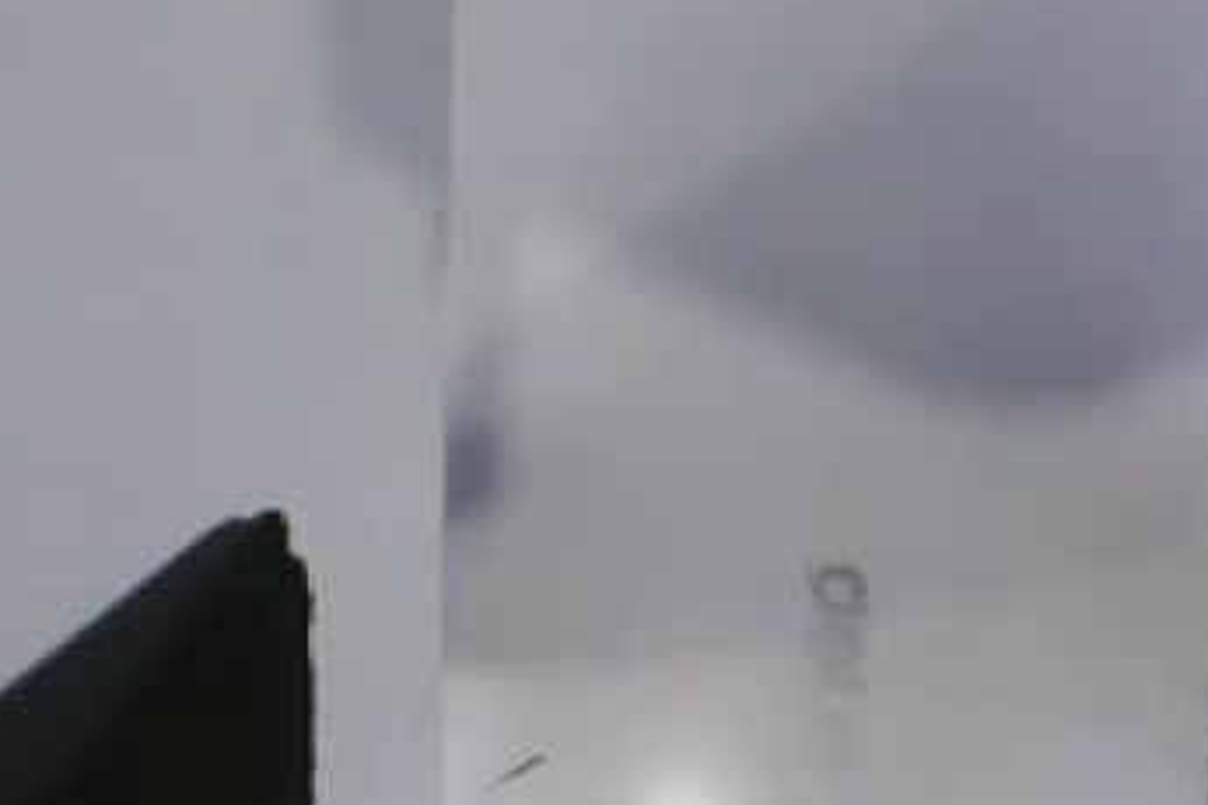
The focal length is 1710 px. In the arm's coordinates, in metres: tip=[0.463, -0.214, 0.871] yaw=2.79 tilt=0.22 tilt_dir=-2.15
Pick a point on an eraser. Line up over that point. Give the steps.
Eraser: pixel (849, 530)
Going straight down, the gripper lands at: (790, 536)
Error right in the image ≈ 0.005 m
Error up in the image ≈ 0.001 m
Image right, in the arm's axes = (cos(yaw), sin(yaw)) = (cos(2.79), sin(2.79)) = (-0.939, 0.344)
Image up, in the arm's axes = (-sin(yaw), cos(yaw)) = (-0.344, -0.939)
Move = error right × image right + error up × image up = 0.005 × (-0.939, 0.344) + 0.001 × (-0.344, -0.939) = (-0.005, 0.001) m
Target = tip + move = (0.463, -0.214) + (-0.005, 0.001) = (0.458, -0.213) m
Distance to move = √((-0.005)² + 0.001²) = 0.005 m
Already lined up (within 0.02 m)? 0.005 < 0.02, so yes
